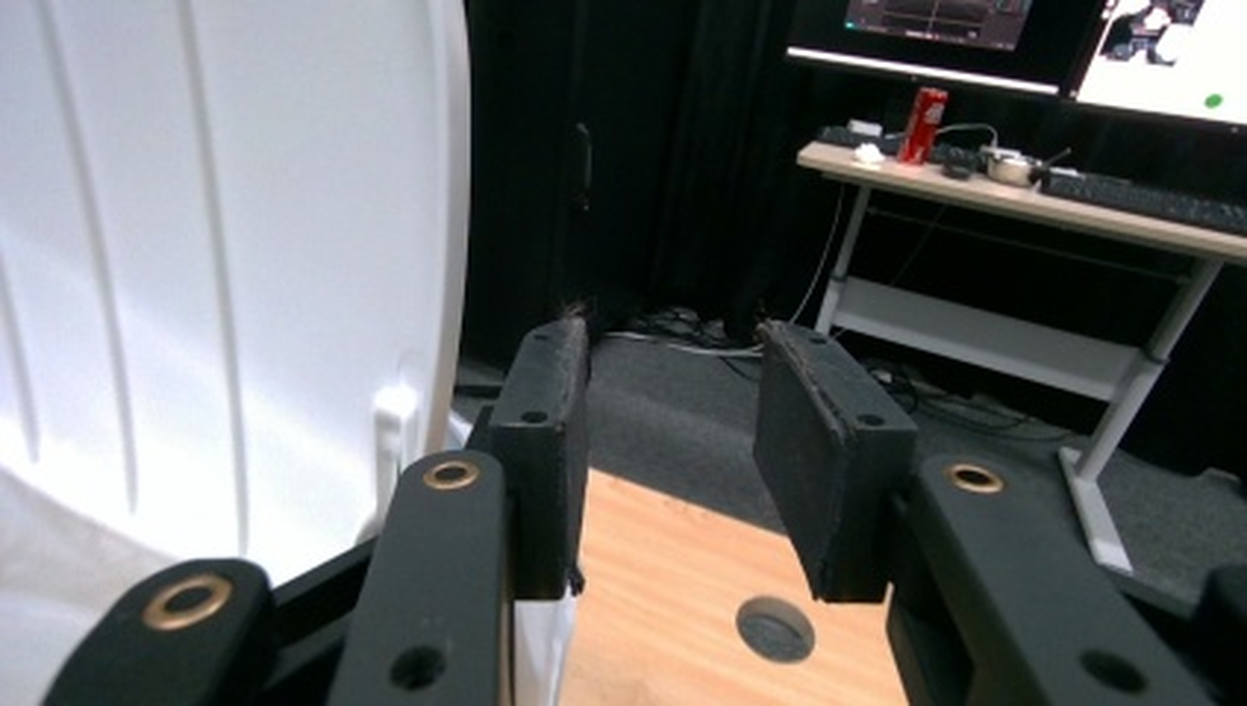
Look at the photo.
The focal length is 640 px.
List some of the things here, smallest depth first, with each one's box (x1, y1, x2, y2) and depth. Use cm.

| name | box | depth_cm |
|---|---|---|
| black keyboard | [1041, 171, 1247, 235] | 120.5 |
| red soda can | [897, 88, 947, 165] | 122.0 |
| computer monitor | [1071, 0, 1247, 132] | 123.4 |
| black keyboard | [815, 126, 979, 171] | 138.9 |
| desk with metal legs | [797, 144, 1247, 574] | 151.3 |
| white plastic panel | [835, 277, 1138, 400] | 156.0 |
| black curtain | [1123, 268, 1247, 488] | 164.9 |
| black curtain | [650, 0, 809, 338] | 193.4 |

